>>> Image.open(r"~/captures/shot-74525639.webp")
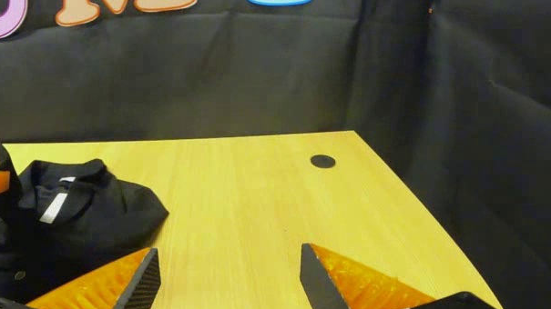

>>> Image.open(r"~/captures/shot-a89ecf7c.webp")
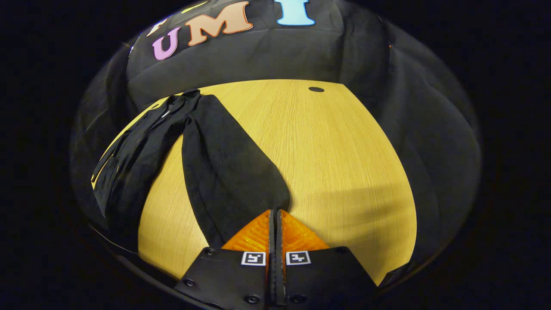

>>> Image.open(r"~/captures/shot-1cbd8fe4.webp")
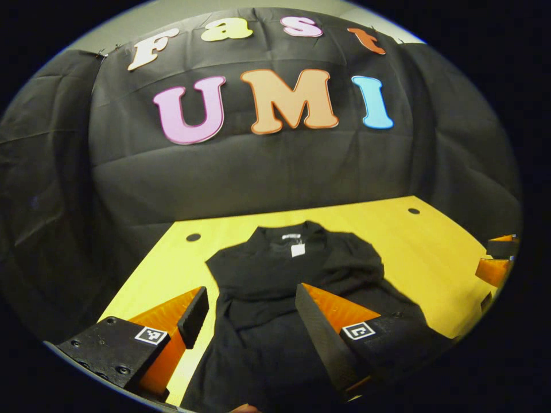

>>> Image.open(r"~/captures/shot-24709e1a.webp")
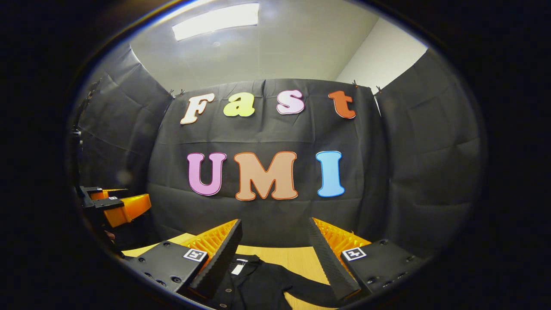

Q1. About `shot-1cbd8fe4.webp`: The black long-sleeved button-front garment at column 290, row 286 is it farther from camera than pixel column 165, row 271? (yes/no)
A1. no

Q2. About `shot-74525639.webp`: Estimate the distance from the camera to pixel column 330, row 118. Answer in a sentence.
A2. Pixel column 330, row 118 sits about 81.7 cm away.

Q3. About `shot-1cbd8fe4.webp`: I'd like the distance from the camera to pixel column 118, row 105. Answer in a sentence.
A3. It's roughly 44.3 cm from the lens.

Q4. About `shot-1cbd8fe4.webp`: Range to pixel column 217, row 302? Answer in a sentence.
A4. I'd say 27.5 cm.

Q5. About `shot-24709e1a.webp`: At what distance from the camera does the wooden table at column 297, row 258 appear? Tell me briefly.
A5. 57.9 cm or so.

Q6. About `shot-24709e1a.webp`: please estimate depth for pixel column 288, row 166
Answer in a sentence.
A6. It's about 80.2 cm away.

